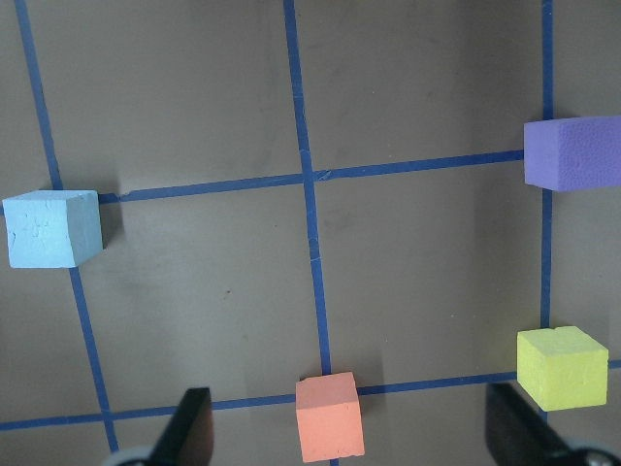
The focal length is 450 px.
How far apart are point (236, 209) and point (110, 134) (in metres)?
0.14

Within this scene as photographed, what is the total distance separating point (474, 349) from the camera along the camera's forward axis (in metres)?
0.48

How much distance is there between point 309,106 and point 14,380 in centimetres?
42.8

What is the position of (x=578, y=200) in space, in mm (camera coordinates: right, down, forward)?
(265, -30, 451)

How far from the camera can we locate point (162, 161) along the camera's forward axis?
1.428 feet

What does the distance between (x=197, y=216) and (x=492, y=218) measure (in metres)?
0.30

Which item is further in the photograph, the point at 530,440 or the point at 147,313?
the point at 147,313

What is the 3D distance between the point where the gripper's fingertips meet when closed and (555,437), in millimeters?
69

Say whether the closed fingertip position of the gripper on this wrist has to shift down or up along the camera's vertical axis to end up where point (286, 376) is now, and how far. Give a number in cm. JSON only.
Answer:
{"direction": "down", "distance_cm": 9.8}

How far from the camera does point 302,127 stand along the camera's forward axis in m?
0.43

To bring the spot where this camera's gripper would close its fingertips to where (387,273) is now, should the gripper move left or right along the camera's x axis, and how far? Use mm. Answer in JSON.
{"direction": "right", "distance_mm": 63}

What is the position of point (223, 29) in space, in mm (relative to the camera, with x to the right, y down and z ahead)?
(-85, -184, 411)

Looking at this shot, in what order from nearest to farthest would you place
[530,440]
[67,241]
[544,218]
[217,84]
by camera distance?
1. [530,440]
2. [67,241]
3. [217,84]
4. [544,218]

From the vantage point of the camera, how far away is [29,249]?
39.2cm

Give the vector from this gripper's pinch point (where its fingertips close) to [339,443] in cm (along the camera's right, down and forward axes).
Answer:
(1.1, 14.7, 27.7)

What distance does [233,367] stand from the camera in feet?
1.58

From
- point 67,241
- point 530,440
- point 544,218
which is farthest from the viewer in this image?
point 544,218

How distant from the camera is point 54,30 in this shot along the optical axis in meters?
0.41

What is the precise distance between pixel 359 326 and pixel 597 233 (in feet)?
0.86

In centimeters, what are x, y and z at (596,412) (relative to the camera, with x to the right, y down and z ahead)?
(31.6, 20.6, 50.3)

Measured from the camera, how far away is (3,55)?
0.41 meters

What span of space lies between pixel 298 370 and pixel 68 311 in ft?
0.82

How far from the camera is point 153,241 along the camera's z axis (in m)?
0.45

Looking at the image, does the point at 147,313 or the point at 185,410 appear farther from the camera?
the point at 147,313

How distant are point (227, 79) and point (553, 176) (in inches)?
12.03

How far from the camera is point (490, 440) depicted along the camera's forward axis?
143 millimetres
